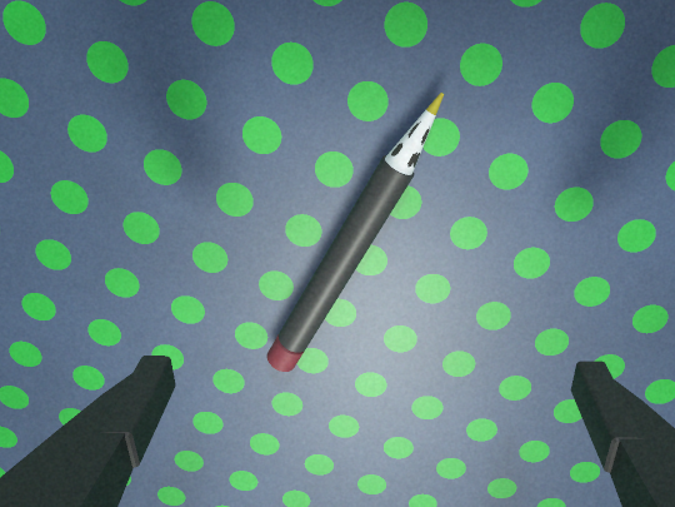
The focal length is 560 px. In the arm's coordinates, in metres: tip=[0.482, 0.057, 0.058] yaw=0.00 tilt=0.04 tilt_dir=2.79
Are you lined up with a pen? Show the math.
Pen: pixel (351, 243)
Where the gripper would land: (380, 279)
Offset right in the picture ≈ -0.008 m
Offset up in the picture ≈ 0.016 m
Picture right, in the arm's axes = (cos(yaw), sin(yaw)) = (cos(0.00), sin(0.00)) = (1.000, 0.000)
Picture up, in the arm's axes = (-sin(yaw), cos(yaw)) = (0.000, 1.000)
Move = offset right * picture right + offset up * picture up = -0.008 * (1.000, 0.000) + 0.016 * (0.000, 1.000) = (-0.008, 0.016) m
New position = tip + move = (0.482, 0.057) + (-0.008, 0.016) = (0.474, 0.073) m
Length of the move = sqrt((-0.008)^2 + 0.016^2) = 0.018 m
Lined up (within 0.02 m)? 0.018 < 0.02, so yes
